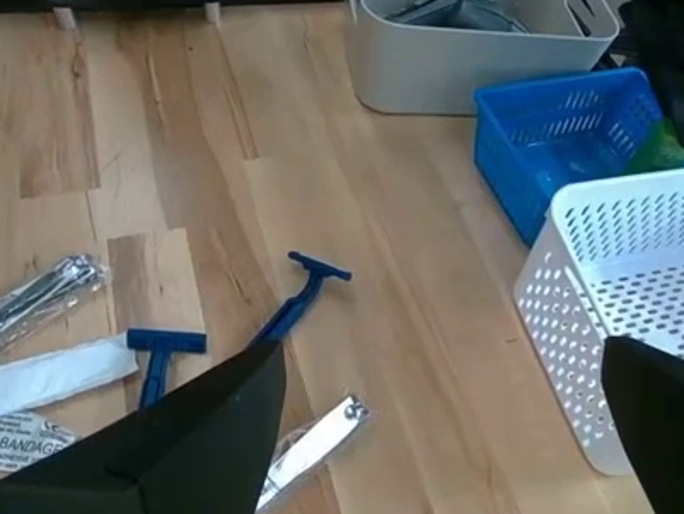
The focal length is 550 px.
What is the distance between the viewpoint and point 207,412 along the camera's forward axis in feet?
0.25

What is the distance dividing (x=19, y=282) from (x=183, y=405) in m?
0.29

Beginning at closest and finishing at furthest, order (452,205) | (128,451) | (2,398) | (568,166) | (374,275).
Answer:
(128,451) < (2,398) < (374,275) < (452,205) < (568,166)

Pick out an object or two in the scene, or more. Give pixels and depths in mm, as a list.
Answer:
- blue razors [166, 342]: 301 mm

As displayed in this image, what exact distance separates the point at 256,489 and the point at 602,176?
15.80 inches

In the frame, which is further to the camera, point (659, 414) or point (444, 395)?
point (444, 395)

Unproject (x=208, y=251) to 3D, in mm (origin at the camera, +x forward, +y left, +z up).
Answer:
(343, 78, 3)

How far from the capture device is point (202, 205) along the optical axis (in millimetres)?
361

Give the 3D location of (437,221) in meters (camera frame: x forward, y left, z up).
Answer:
(0.374, -0.066, 0.024)

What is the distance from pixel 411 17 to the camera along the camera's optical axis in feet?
1.45

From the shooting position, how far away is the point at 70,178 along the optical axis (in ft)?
1.19

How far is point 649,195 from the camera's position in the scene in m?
0.31

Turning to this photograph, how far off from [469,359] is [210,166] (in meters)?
0.21

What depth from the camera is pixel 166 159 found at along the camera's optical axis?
0.38 meters

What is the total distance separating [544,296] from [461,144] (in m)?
0.16

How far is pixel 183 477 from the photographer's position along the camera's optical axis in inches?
2.66

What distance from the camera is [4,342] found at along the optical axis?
299 mm

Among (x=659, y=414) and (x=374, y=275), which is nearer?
(x=659, y=414)
